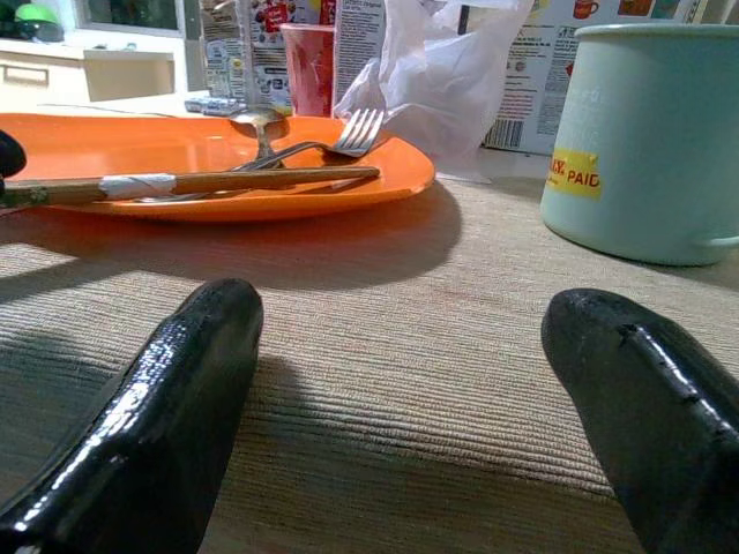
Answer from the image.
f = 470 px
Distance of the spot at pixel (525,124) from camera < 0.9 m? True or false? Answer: True
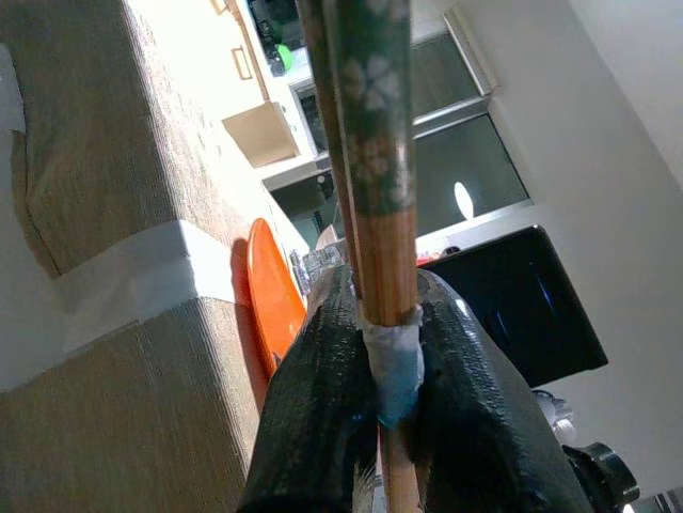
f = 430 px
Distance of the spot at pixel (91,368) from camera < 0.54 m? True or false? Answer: True
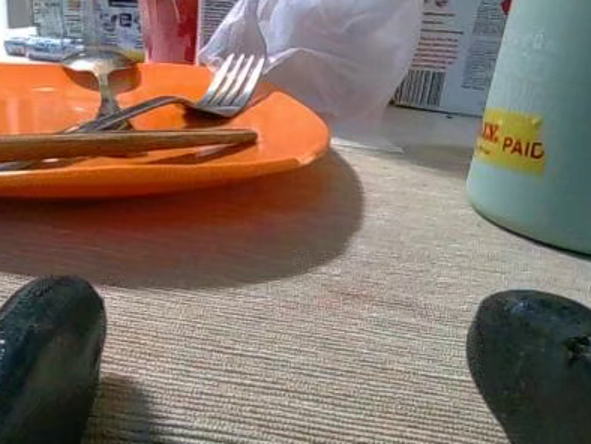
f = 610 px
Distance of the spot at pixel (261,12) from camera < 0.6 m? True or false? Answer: True
